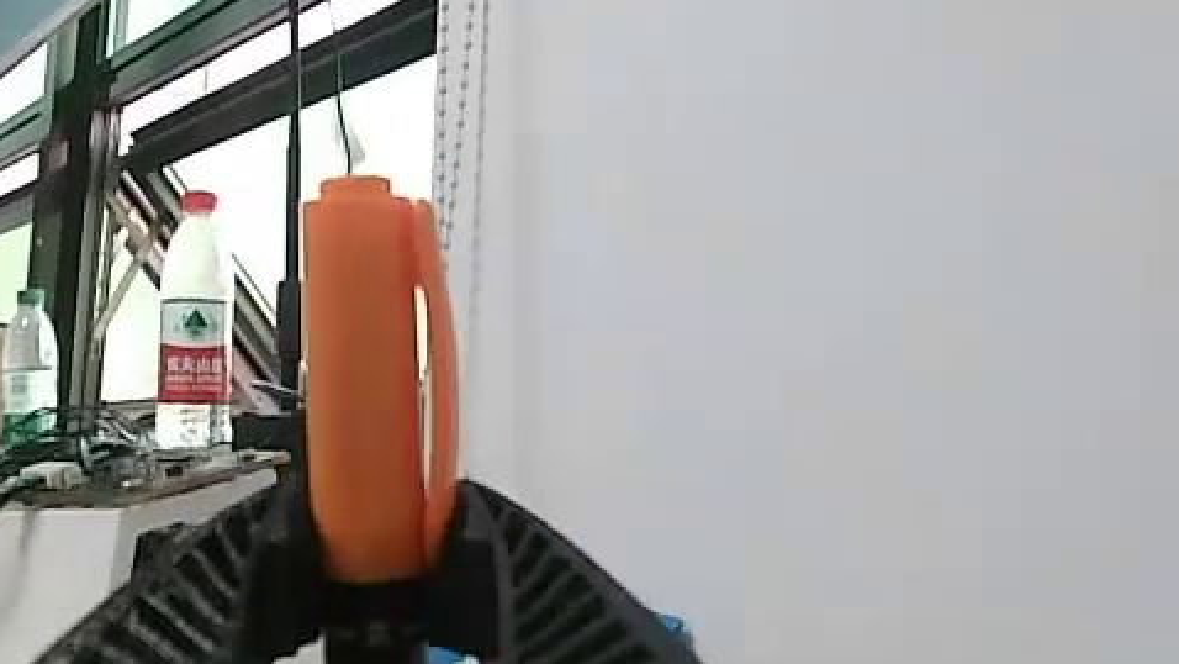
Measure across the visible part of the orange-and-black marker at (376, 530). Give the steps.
Real span ≈ 1.4 cm
Edges: (320, 532), (446, 528)
Span in the image = sqrt((446 - 320)^2 + (532 - 528)^2) = 126 px
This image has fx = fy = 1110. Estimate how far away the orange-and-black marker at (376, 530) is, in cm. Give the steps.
Distance = focal length * real span / span in the image = 1110 * 1.4 / 126 = 12.3 cm
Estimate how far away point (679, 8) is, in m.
0.59
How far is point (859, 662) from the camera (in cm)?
45.9
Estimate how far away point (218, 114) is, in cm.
135.3
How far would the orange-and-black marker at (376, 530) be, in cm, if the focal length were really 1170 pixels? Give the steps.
Distance = focal length * real span / span in the image = 1170 * 1.4 / 126 = 13.0 cm
